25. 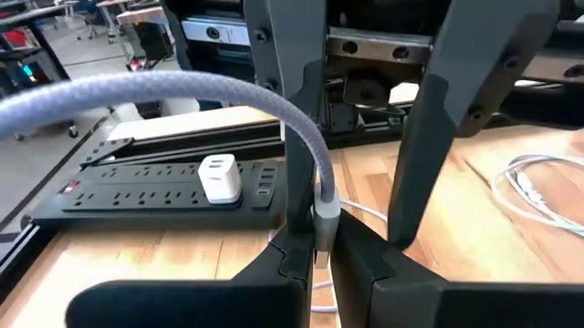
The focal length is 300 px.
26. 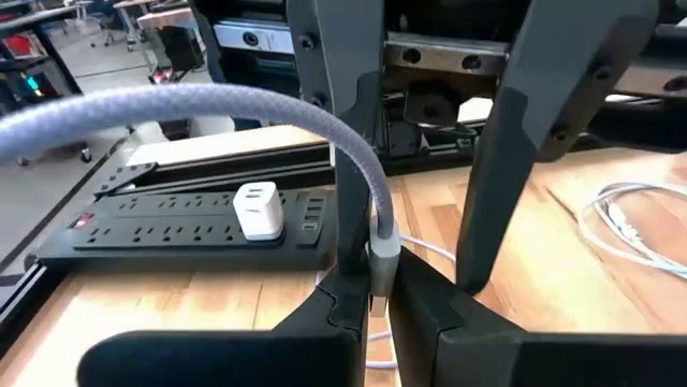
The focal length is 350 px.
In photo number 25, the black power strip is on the left.
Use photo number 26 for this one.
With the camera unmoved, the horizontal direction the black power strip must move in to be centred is right.
